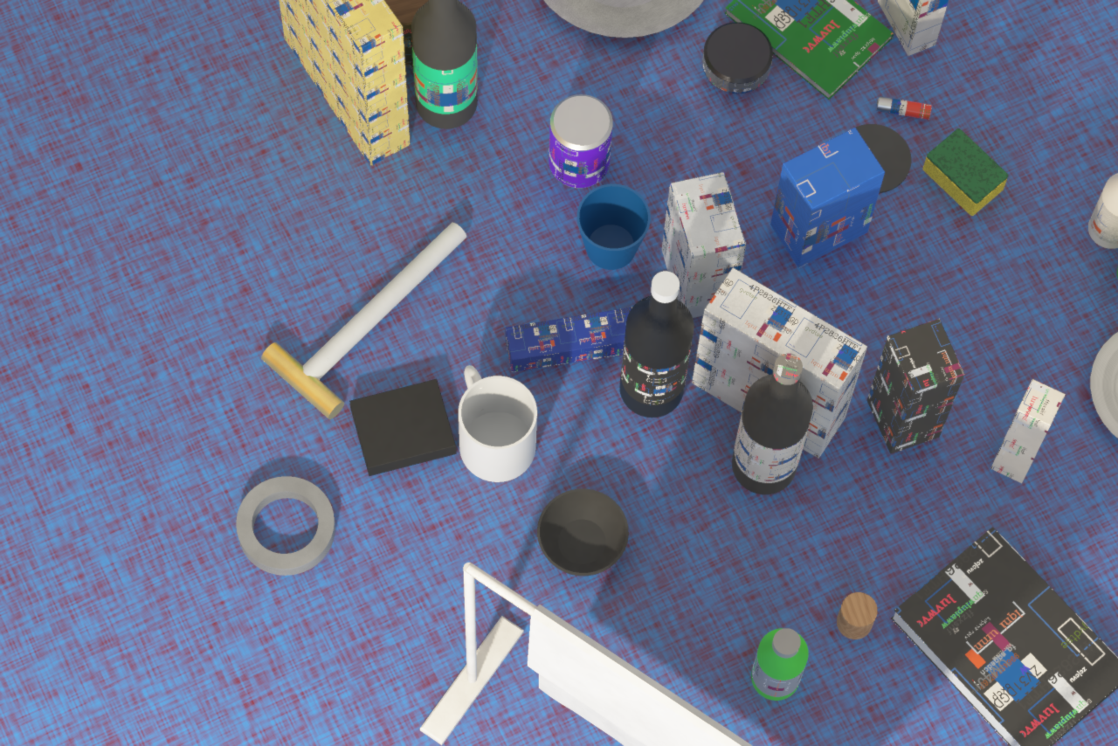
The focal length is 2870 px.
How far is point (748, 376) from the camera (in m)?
3.258
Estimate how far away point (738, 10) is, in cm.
355.0
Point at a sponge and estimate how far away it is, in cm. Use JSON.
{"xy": [965, 171], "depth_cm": 344.3}
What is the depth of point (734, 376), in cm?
328.4
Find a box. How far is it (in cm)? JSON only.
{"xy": [403, 427], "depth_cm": 331.7}
